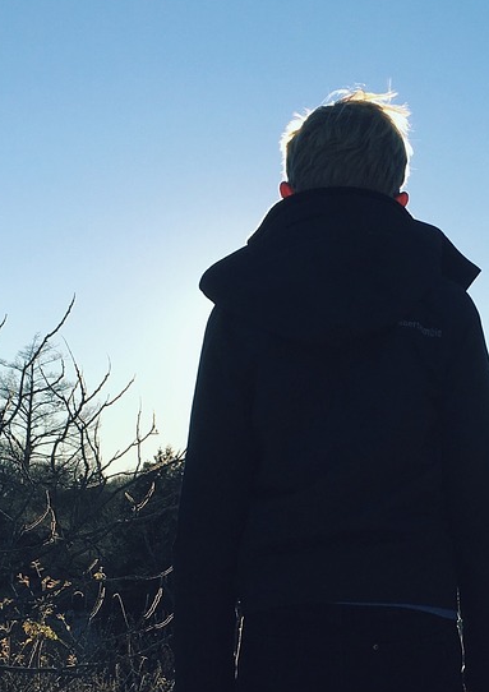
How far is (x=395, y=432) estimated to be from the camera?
1.82 metres

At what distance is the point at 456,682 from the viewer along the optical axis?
1814 millimetres

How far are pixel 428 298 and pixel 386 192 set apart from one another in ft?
0.63

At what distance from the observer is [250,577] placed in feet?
6.13

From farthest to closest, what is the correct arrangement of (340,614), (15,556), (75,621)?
1. (75,621)
2. (15,556)
3. (340,614)

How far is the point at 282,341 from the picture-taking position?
188 cm

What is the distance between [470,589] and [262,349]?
1.48ft

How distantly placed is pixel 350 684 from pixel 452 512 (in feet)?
0.94

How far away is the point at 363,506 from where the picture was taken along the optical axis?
1.81 m

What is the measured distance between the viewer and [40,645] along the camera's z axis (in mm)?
9272

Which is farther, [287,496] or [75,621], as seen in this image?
[75,621]

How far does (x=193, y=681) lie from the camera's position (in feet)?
6.14

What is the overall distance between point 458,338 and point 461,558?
316 mm

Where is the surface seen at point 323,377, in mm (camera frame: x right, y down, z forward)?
(111, 44, 1864)

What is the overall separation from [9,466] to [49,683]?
2.25m

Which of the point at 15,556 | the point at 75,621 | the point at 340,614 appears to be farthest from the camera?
the point at 75,621

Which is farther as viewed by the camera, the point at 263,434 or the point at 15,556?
the point at 15,556

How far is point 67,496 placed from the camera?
7742 mm

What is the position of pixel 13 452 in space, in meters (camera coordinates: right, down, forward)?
(-1.28, 0.60, 7.42)

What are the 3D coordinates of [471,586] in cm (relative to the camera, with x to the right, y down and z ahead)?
(32, 34, 184)

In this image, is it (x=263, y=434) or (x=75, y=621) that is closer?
(x=263, y=434)

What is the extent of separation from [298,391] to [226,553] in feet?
0.84

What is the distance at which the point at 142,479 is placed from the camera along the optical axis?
9080mm
